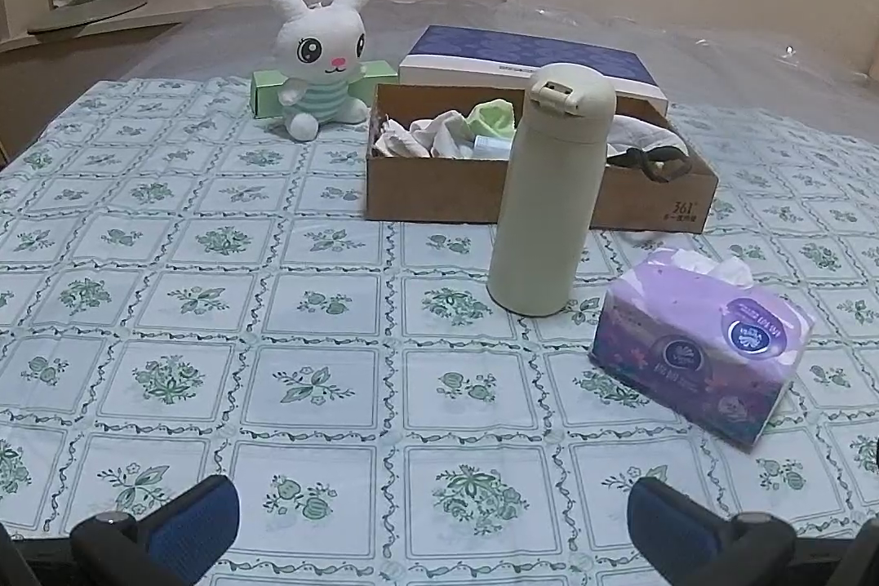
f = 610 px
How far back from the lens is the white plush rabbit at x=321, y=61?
about 62.5 centimetres
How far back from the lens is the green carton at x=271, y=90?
about 70.6 centimetres
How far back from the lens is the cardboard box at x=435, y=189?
about 52.5 centimetres
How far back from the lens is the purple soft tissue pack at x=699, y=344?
about 35.2 centimetres
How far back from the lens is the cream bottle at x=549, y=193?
about 39.7 centimetres
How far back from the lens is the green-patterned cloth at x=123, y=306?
about 42.5 centimetres
